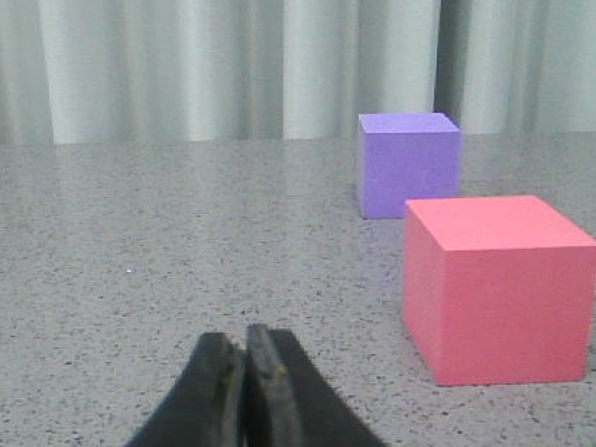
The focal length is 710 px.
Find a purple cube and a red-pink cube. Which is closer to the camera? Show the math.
Purple cube: pixel (410, 151), depth ~ 46.2 cm
Red-pink cube: pixel (499, 271), depth ~ 27.3 cm
Depths: 27.3 < 46.2
Closer to the camera: red-pink cube
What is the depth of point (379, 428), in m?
0.265
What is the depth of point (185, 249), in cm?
43.5
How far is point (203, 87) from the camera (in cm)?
68.9
